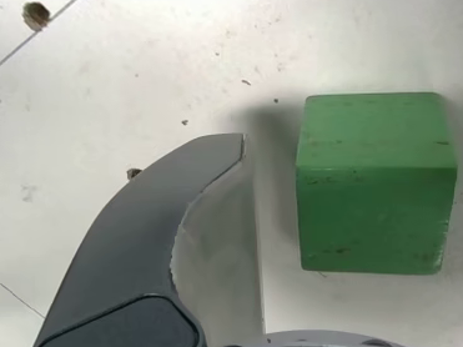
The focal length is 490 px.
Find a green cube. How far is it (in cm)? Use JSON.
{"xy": [375, 157], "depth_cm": 12.1}
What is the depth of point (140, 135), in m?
0.18
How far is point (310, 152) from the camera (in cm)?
12.6
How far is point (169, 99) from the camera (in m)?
0.17
